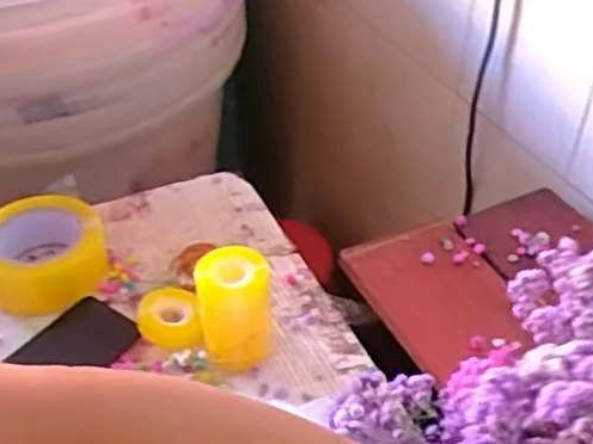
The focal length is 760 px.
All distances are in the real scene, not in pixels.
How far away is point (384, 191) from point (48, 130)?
2.703 ft

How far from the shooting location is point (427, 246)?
770 mm

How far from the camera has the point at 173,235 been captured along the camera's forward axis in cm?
77.7

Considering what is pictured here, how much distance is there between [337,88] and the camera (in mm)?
1522

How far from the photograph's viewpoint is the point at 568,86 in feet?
2.660

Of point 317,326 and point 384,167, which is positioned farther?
point 384,167

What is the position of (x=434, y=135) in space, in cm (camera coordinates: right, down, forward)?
(26.1, -16.4, 145.0)

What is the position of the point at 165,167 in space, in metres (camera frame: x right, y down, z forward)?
(-0.194, -0.081, 1.114)

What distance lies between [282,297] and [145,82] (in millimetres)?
417

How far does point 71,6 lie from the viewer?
2.956ft

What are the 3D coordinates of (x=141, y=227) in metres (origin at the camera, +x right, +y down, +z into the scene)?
(-0.165, 0.006, 0.802)

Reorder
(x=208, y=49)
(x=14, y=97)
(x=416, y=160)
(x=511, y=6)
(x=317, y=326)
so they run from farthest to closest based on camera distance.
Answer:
(x=416, y=160), (x=208, y=49), (x=14, y=97), (x=511, y=6), (x=317, y=326)

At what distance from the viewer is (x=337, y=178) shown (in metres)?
1.697

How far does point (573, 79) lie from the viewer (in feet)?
2.627

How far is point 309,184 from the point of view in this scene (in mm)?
1783

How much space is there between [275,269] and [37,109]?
411mm

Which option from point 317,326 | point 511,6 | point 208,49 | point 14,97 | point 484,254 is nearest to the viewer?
point 317,326

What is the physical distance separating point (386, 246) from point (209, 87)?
1.569 feet

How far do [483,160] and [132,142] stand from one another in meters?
0.465

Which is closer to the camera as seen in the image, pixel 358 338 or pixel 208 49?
pixel 358 338

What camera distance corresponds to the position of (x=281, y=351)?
66.8 centimetres

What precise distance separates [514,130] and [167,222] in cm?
41.5

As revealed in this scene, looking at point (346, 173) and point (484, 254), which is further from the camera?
point (346, 173)
